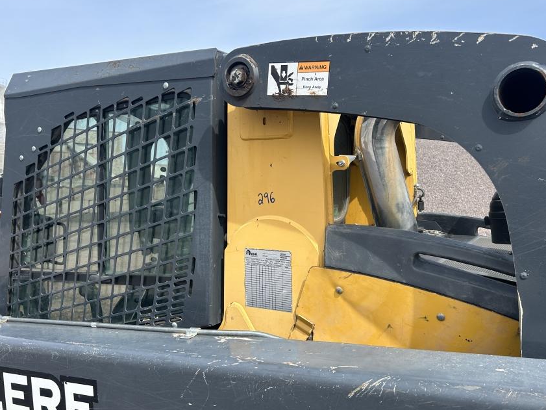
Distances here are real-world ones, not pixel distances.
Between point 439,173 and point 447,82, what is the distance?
44.0 ft

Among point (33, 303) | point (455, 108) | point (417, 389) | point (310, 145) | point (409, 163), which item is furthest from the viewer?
point (409, 163)

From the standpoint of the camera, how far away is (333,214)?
2108mm

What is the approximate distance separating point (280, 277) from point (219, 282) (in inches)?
10.3

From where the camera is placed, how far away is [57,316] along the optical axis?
244cm

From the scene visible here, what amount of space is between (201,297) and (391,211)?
2.55ft

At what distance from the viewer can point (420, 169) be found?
14521 millimetres

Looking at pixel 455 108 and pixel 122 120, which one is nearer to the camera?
pixel 455 108

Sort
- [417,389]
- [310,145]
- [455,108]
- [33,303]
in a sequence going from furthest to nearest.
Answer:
[33,303] → [310,145] → [455,108] → [417,389]

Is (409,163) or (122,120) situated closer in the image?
(122,120)

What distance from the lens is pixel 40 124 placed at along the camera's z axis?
8.24ft

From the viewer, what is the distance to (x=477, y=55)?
1.57 meters

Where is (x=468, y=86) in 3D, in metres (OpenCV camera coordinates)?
(0.54, -0.33, 1.58)

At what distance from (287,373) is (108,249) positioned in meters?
1.13

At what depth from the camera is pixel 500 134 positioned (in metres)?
1.54

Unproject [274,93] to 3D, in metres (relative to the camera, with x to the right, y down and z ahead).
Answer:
(0.00, -0.37, 1.91)

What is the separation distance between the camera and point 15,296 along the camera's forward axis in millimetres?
2561

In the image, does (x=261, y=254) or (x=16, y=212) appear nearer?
(x=261, y=254)

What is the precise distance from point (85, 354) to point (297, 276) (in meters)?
0.75

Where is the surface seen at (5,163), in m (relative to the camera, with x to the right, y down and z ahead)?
(-1.17, -0.18, 2.57)

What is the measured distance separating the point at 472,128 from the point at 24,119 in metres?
1.91

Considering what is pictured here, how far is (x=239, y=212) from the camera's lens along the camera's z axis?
220 cm

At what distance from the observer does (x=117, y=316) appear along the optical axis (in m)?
2.32
